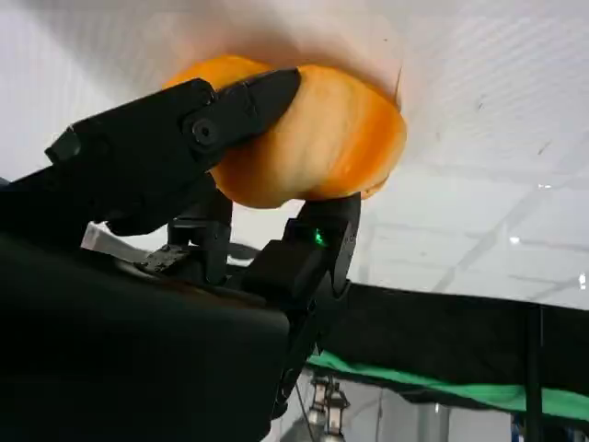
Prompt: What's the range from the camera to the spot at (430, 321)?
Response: 69.9 cm

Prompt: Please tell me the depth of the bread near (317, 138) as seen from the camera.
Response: 11.8 cm

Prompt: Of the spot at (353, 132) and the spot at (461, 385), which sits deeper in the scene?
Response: the spot at (461, 385)

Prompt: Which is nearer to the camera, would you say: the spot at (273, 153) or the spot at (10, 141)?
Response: the spot at (273, 153)

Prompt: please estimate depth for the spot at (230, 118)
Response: 8.8 cm

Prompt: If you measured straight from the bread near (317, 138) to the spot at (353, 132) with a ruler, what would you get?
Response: 1.5 cm

